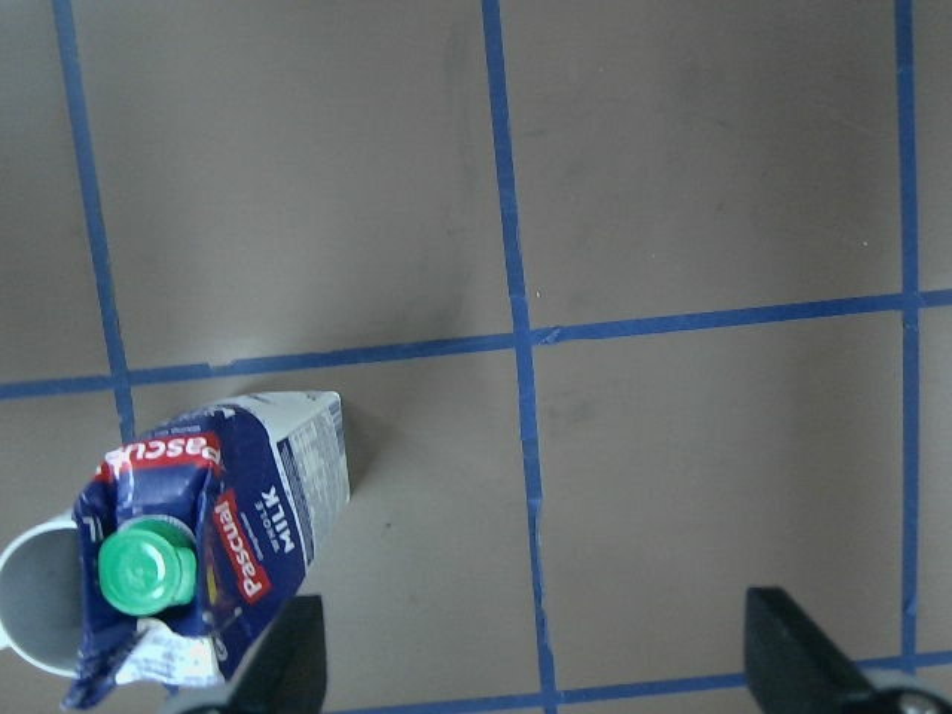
[INFO] TCP to the milk near (210,537) along tool axis (cm): 8.6
[INFO] sideways alignment to the milk near (210,537) (cm): left by 10.8
